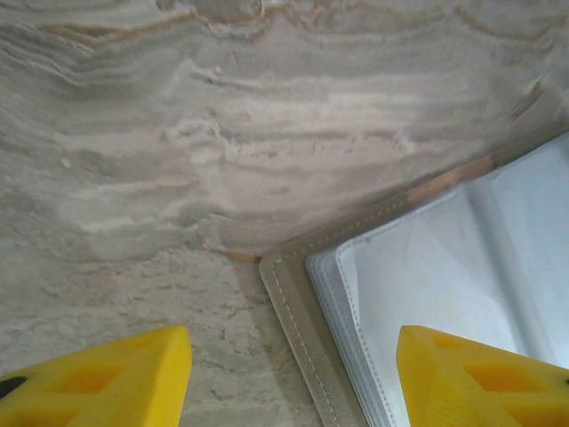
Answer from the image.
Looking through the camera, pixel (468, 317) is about 12.8 centimetres away.
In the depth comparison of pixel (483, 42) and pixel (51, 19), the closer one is pixel (51, 19).
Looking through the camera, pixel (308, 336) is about 11.6 centimetres away.
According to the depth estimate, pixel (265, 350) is 11.1 centimetres from the camera.
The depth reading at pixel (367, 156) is 12.6 centimetres.
